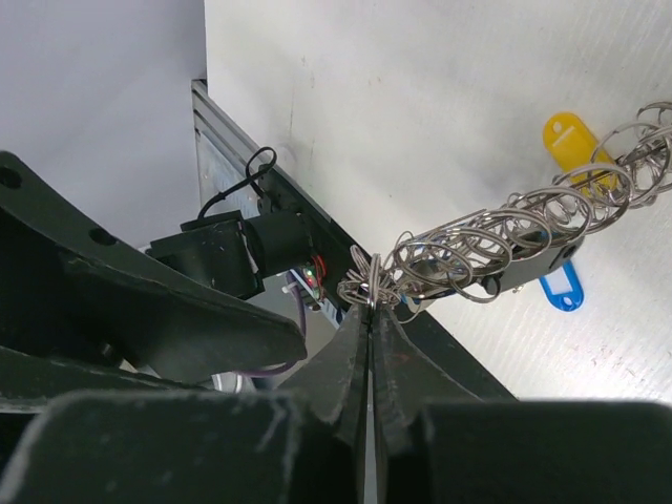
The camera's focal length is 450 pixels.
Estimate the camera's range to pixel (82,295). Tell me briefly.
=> Somewhere near 16.4 cm.
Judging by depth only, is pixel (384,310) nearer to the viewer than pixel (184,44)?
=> yes
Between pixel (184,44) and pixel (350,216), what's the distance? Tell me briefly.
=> Straight line: 37.9 cm.
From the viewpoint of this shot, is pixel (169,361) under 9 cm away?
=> no
